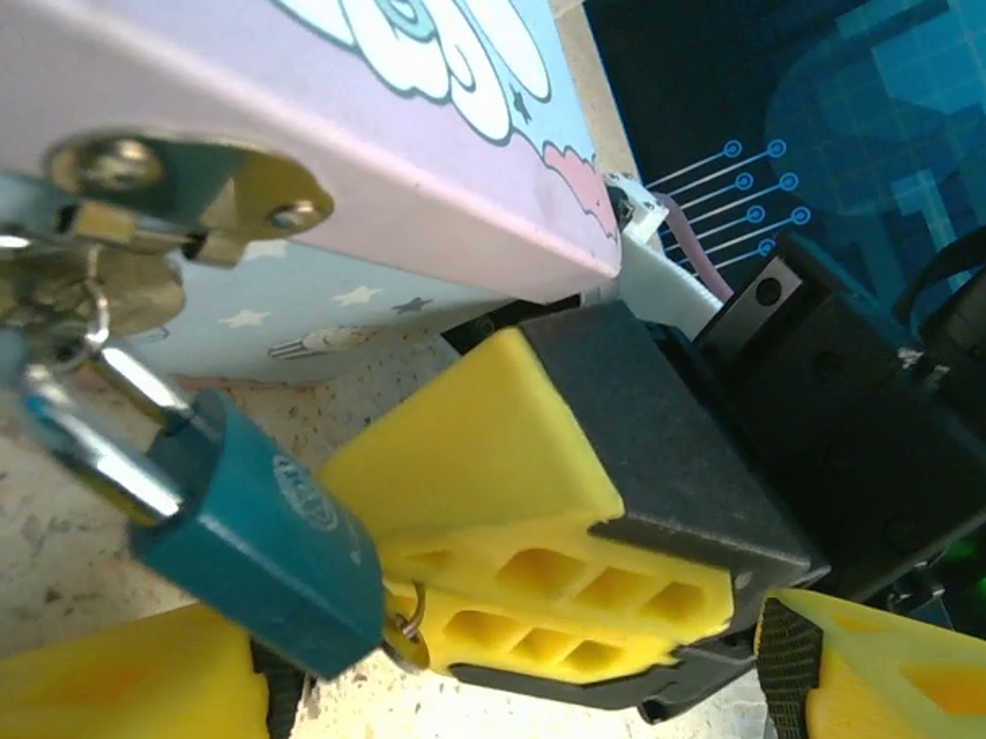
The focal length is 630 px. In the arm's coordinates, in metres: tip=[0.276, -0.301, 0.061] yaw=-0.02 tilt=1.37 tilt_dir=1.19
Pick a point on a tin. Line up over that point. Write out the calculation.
Tin: pixel (325, 98)
Where the gripper would land: (528, 621)
Offset right in the image ≈ -0.067 m
Offset up in the image ≈ 0.020 m
Image right, in the arm's axes = (cos(yaw), sin(yaw)) = (cos(-0.02), sin(-0.02)) = (1.000, -0.020)
Image up, in the arm's axes = (-sin(yaw), cos(yaw)) = (0.020, 1.000)
Move = offset right × image right + offset up × image up = -0.067 × (1.000, -0.020) + 0.020 × (0.020, 1.000) = (-0.067, 0.021) m
Target = tip + move = (0.276, -0.301) + (-0.067, 0.021) = (0.209, -0.280) m
Length of the move = √((-0.067)² + 0.021²) = 0.070 m
Already lined up (within 0.02 m)? 0.070 ≥ 0.02, so no
